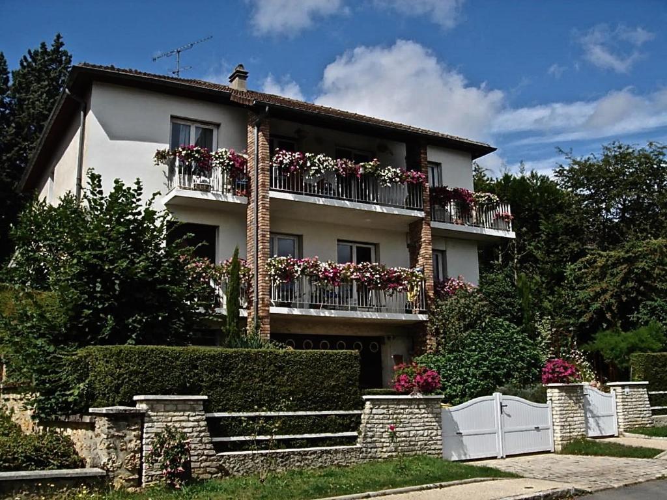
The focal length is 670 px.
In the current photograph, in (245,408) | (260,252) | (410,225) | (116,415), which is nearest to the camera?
(116,415)

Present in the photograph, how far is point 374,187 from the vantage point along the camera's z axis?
20.6 metres

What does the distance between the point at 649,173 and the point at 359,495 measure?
2418 centimetres

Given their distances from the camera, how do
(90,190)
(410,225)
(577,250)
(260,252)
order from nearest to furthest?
(90,190) < (260,252) < (410,225) < (577,250)

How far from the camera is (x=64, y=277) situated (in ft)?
42.2

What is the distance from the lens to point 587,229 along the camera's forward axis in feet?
94.7

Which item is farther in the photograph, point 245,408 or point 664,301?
point 664,301

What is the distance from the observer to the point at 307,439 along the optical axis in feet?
40.8

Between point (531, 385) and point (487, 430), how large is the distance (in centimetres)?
364

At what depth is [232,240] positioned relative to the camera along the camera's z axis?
62.3ft

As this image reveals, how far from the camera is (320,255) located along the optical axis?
2047cm

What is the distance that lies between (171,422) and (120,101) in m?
10.6

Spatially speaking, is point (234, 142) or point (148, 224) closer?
point (148, 224)

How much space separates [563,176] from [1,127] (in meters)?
27.4

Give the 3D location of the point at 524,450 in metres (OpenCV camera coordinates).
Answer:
(4.31, 4.52, 15.20)

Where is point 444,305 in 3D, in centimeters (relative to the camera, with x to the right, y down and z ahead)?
(330, 163, 1998)

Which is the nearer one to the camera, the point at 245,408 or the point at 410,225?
the point at 245,408

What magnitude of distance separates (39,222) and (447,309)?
11.3 metres

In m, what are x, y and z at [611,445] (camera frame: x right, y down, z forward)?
(6.71, 4.73, 16.27)

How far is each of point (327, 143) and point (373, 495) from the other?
530 inches

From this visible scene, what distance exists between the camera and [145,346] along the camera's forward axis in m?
11.2

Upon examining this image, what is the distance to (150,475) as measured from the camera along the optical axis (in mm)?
10117

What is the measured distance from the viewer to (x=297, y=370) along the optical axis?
12758 millimetres
